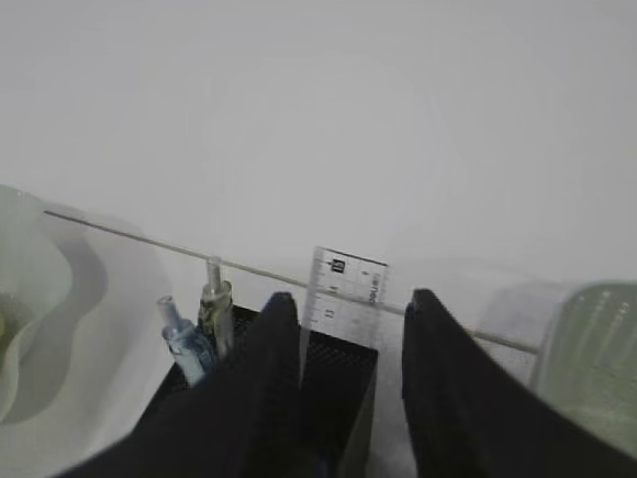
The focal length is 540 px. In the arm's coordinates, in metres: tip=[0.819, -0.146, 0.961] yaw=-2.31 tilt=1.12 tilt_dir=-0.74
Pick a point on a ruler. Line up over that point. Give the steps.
Ruler: pixel (347, 293)
Spot straight below the gripper: (346, 426)
Gap right in the picture ~ 0.002 m
Gap up in the picture ~ 0.041 m
Picture right, in the arm's axes = (cos(yaw), sin(yaw)) = (cos(-2.31), sin(-2.31)) = (-0.674, -0.739)
Picture up, in the arm's axes = (-sin(yaw), cos(yaw)) = (0.739, -0.674)
Move = gap right * picture right + gap up * picture up = 0.002 * (-0.674, -0.739) + 0.041 * (0.739, -0.674) = (0.029, -0.029) m
New position = tip + move = (0.819, -0.146) + (0.029, -0.029) = (0.848, -0.175) m
Length of the move = sqrt(0.029**2 + (-0.029)**2) = 0.041 m
Lined up to begin with (within 0.02 m)? 0.041 >= 0.02, so no
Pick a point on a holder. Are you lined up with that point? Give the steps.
Holder: pixel (341, 389)
Spot straight below the gripper: (346, 426)
Gap right in the picture ~ -0.001 m
Gap up in the picture ~ 0.014 m
Picture right, in the arm's axes = (cos(yaw), sin(yaw)) = (cos(-2.31), sin(-2.31)) = (-0.674, -0.739)
Picture up, in the arm's axes = (-sin(yaw), cos(yaw)) = (0.739, -0.674)
Move = gap right * picture right + gap up * picture up = -0.001 * (-0.674, -0.739) + 0.014 * (0.739, -0.674) = (0.011, -0.009) m
New position = tip + move = (0.819, -0.146) + (0.011, -0.009) = (0.830, -0.155) m
Length of the move = sqrt(0.011**2 + (-0.009)**2) = 0.014 m
Lined up (within 0.02 m)? 0.014 < 0.02, so yes
